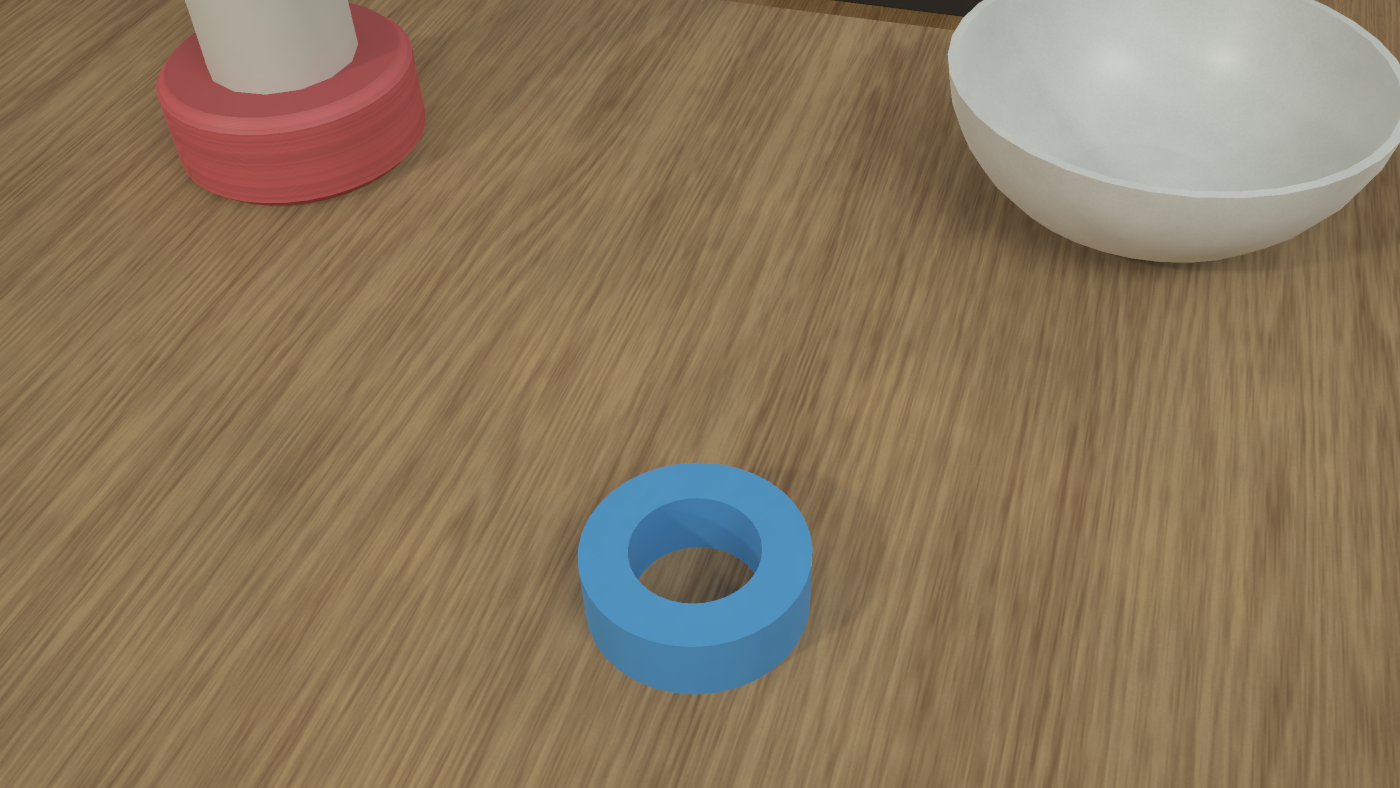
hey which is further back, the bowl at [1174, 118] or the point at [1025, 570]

the bowl at [1174, 118]

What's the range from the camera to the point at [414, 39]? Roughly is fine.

529 millimetres

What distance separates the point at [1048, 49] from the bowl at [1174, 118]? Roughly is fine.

50 millimetres

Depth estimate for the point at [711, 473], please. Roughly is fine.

330 millimetres

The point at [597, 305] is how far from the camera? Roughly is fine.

407 millimetres

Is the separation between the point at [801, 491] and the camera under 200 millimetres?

no

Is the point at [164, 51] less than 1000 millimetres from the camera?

yes

